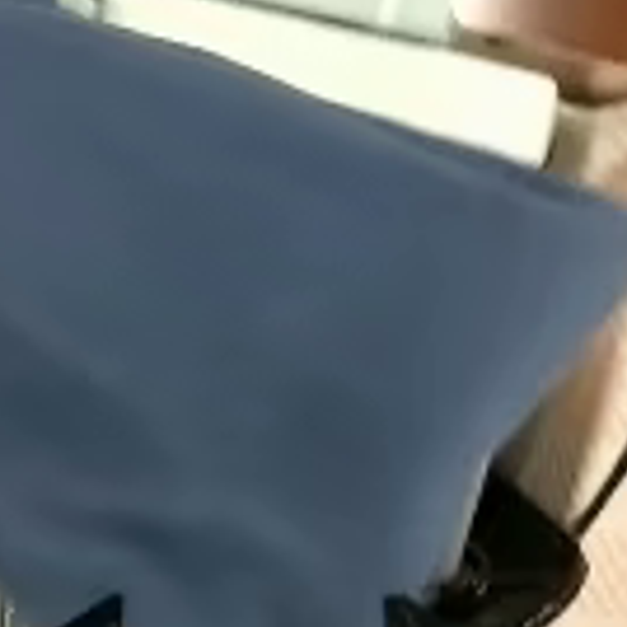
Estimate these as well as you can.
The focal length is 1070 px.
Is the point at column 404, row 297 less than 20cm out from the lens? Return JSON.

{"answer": false}

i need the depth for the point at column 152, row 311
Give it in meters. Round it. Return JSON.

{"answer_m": 0.35}

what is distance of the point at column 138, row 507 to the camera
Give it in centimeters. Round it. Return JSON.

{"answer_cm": 36}

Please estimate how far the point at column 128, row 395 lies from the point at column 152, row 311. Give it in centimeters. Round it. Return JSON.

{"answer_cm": 3}

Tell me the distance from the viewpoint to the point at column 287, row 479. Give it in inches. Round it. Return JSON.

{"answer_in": 14}

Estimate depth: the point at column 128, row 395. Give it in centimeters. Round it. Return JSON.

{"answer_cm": 36}

